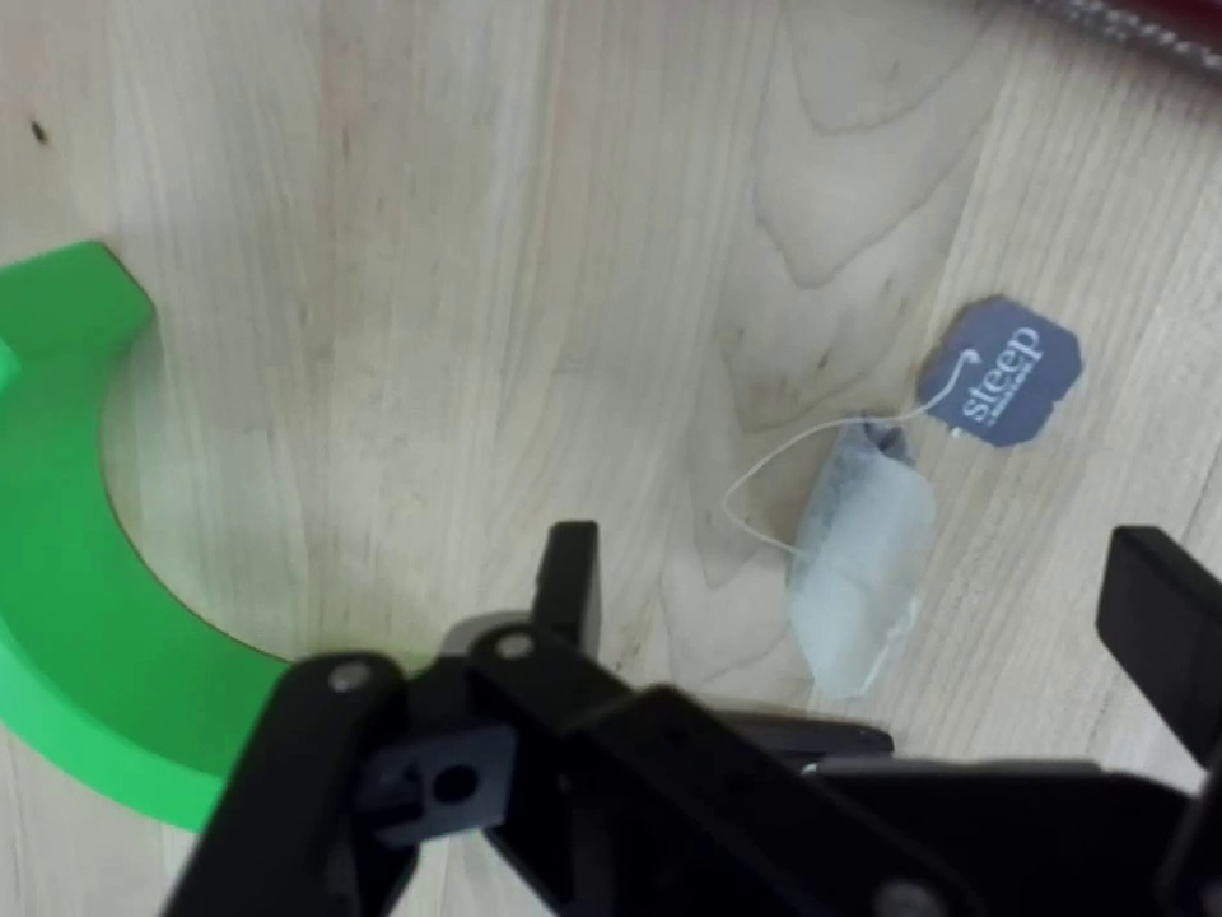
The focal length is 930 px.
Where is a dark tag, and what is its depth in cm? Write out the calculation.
Pixel: (1021, 364)
Edge pixels: (963, 431), (1038, 316)
Size in the image = √((1038 - 963)² + (431 - 316)²) = 137 px
Real size ≈ 2.8 cm
Distance from the camera = focal length · real size / size in the image = 930 · 2.8 / 137 = 19.0 cm
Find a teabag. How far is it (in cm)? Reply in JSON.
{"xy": [862, 539], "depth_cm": 18.1}
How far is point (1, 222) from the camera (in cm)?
19.8
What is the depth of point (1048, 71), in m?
0.169
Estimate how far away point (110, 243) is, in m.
0.198
